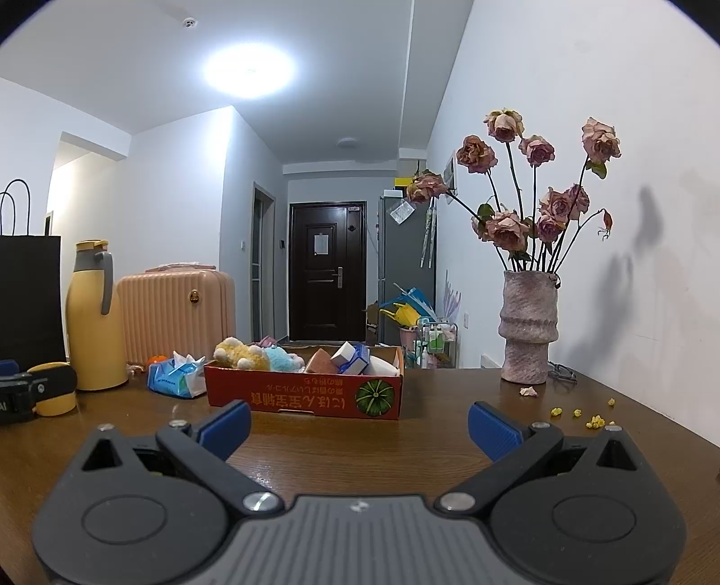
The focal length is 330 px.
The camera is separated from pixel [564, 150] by 73.1 cm.
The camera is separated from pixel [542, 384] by 64.3 cm.
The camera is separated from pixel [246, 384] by 51.0 cm.
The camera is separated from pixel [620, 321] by 56.7 cm.
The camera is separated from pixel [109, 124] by 231.6 cm.
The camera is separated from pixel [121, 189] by 275.0 cm.
